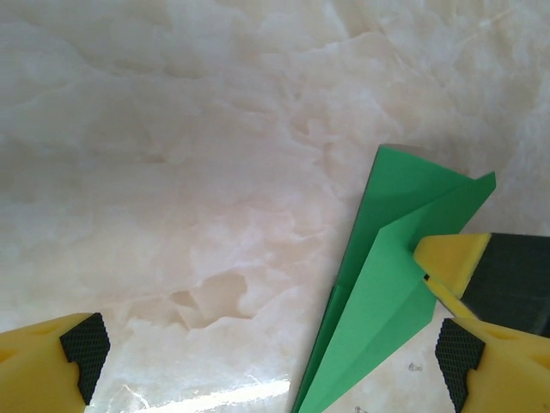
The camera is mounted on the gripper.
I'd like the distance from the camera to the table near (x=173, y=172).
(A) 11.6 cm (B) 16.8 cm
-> (B)
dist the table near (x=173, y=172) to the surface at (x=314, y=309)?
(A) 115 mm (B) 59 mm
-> (A)
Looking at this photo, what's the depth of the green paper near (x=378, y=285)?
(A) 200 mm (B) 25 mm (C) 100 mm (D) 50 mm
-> (A)
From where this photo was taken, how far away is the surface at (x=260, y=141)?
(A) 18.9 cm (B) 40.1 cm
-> (A)
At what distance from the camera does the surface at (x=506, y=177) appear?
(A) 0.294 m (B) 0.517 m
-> (A)
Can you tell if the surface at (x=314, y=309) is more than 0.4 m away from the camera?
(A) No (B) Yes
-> (A)
